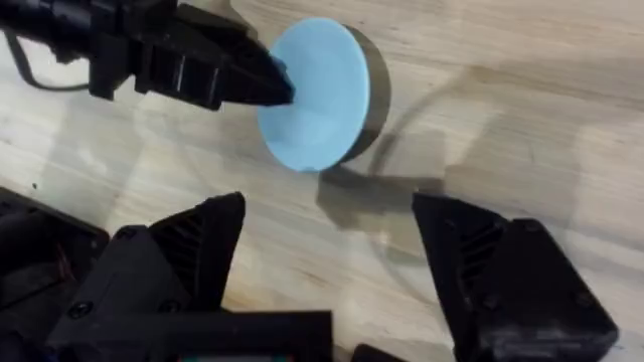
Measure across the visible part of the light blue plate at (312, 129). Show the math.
Actual size: about 12.0 cm
Edges: (301, 171), (331, 20)
Size in the image = sqrt((331 - 301)^2 + (171 - 20)^2) = 154 px
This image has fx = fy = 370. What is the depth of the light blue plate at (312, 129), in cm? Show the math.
Depth = focal length * actual size / size in the image = 370 * 12.0 / 154 = 28.8 cm
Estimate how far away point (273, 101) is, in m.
0.28
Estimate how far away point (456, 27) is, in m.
0.26
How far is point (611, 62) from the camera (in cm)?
23.4
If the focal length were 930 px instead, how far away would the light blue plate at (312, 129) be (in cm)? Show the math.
Depth = focal length * actual size / size in the image = 930 * 12.0 / 154 = 72.5 cm
